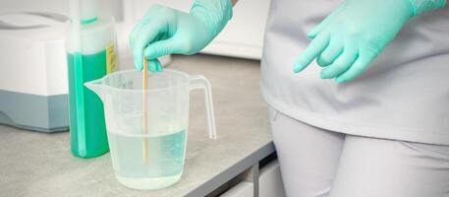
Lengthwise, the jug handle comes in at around 0.09m.
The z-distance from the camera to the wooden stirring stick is 1.61m.
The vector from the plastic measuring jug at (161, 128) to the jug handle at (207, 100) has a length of 0.09m.
